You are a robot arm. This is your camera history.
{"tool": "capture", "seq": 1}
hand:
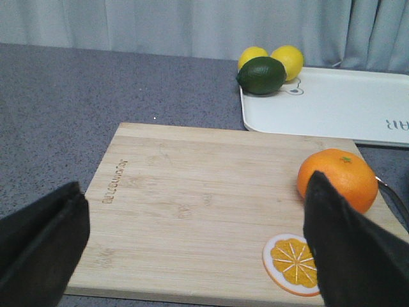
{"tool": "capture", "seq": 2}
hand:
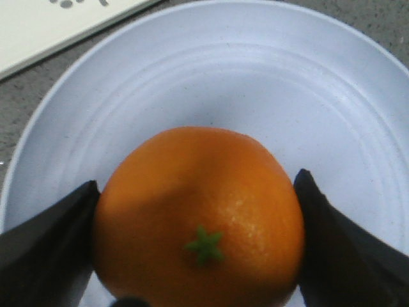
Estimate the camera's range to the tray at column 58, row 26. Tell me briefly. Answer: Depth: 19.5 centimetres.
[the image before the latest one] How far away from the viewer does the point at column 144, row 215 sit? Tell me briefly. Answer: 31.2 centimetres, roughly.
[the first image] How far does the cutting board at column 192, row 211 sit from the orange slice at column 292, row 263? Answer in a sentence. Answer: That's roughly 10.6 centimetres.
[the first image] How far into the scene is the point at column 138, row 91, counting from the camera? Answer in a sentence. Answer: I'd say 56.3 centimetres.
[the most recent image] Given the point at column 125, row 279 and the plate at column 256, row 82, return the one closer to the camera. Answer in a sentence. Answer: The point at column 125, row 279 is the nearer one.
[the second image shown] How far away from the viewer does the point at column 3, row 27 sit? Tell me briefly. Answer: 19.4 centimetres from the camera.
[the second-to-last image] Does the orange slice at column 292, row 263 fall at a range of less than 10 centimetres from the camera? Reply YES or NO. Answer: NO.
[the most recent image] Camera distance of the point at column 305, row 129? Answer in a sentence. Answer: Its depth is about 18.9 centimetres.
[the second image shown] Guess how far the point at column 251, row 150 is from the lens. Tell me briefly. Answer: Roughly 9.8 centimetres.
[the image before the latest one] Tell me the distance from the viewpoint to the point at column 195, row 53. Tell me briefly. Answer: 72.3 centimetres or so.
